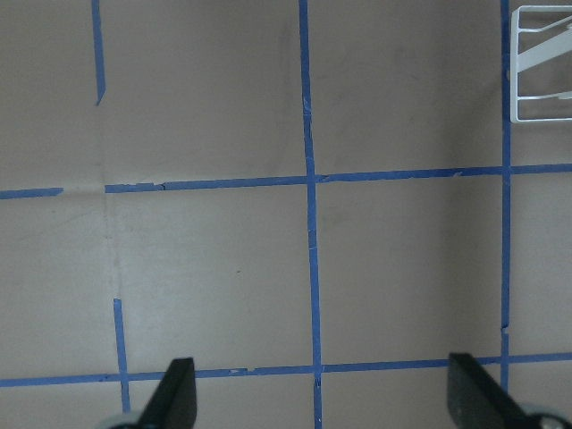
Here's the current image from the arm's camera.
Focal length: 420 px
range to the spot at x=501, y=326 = 52.7cm.
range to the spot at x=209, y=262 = 51.8cm.
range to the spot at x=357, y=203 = 51.1cm.
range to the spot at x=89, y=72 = 49.4cm.
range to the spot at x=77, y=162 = 50.5cm.
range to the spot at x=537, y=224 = 51.4cm.
